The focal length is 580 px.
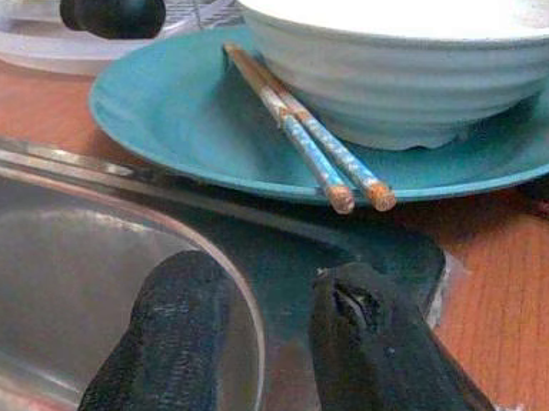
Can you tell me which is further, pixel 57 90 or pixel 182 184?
pixel 57 90

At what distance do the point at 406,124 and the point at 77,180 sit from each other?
150 millimetres

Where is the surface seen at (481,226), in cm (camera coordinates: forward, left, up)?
(24.2, -8.3, -0.9)

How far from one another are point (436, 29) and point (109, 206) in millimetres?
207

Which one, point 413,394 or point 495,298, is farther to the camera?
point 495,298

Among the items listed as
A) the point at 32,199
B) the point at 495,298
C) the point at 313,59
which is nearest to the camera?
the point at 495,298

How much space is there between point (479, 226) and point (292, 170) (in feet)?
0.261

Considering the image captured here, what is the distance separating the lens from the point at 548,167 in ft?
0.680

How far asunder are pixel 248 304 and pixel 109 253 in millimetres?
97

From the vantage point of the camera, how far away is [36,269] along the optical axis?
0.294 m

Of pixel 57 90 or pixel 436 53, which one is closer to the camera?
pixel 436 53

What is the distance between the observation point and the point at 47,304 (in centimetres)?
30.4

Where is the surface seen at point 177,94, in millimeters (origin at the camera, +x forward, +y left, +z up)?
(304, 51, 58)

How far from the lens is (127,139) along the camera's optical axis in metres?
0.229

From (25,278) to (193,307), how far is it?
258 millimetres

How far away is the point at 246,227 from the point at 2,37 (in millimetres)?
328

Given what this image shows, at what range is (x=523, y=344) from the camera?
18.4cm

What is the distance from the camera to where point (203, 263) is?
0.093 m

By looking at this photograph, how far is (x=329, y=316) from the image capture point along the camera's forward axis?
0.086 meters

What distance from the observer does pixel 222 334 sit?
0.080 m

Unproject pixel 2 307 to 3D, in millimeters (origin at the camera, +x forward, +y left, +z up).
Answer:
(322, 160, -60)

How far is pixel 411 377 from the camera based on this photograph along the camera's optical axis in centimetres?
6.8

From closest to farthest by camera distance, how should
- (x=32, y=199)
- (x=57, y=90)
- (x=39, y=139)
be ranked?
(x=32, y=199) → (x=39, y=139) → (x=57, y=90)
